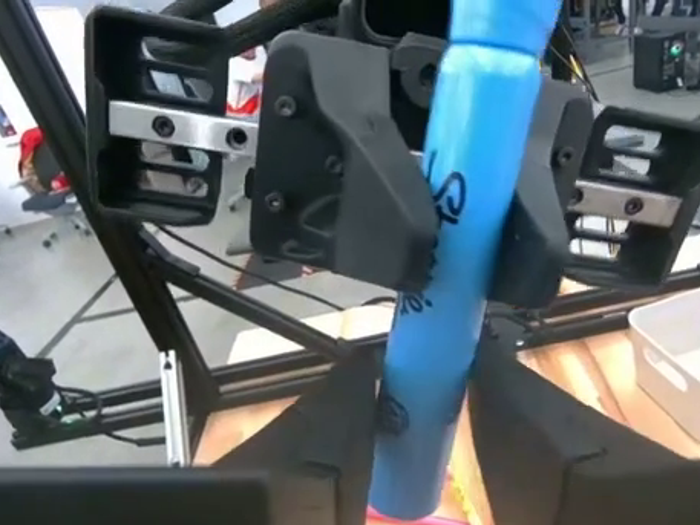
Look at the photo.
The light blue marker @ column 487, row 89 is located 58mm from the end effector's fingertips.
